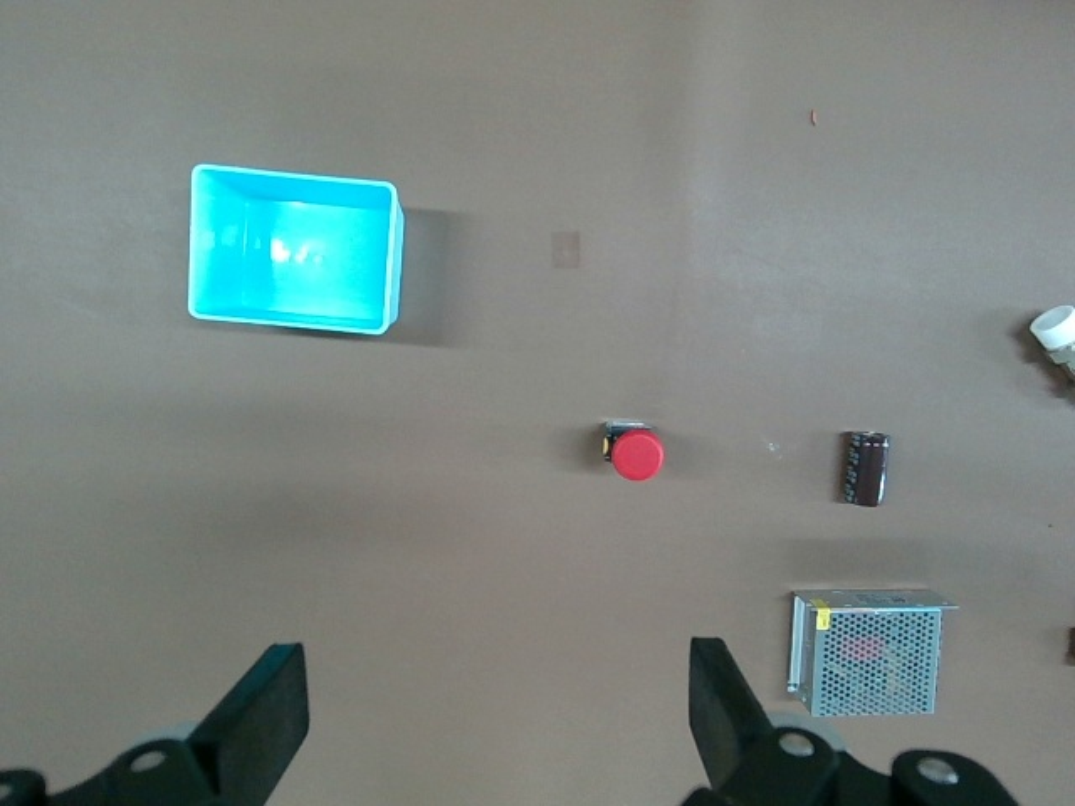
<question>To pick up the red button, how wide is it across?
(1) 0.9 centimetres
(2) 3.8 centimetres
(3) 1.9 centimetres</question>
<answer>2</answer>
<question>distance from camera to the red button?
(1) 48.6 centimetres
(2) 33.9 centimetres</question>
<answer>1</answer>
